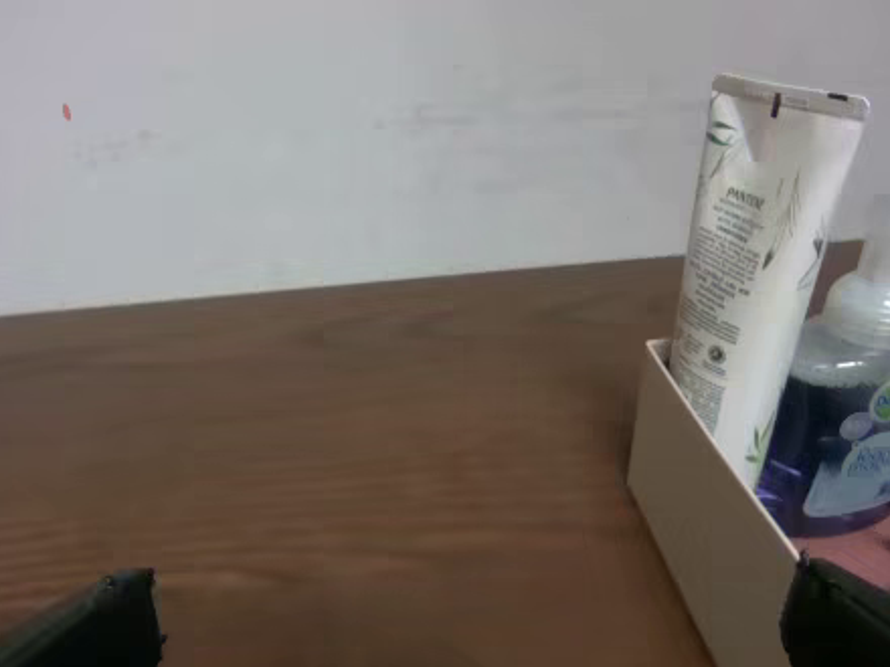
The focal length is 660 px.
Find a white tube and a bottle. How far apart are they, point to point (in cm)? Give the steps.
White tube: at (783, 132), depth ≈ 23.3 cm
Bottle: at (872, 364), depth ≈ 27.6 cm
Difference in the image plane ≈ 10.2 cm
Depth difference = 27.6 − 23.3 = 4.3 cm
Straight-line distance = √(difference in the image plane² + depth difference²) = √(10.2² + 4.3²) = 11.1 cm
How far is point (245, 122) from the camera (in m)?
0.53
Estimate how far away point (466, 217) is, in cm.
59.9
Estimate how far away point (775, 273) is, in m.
0.24
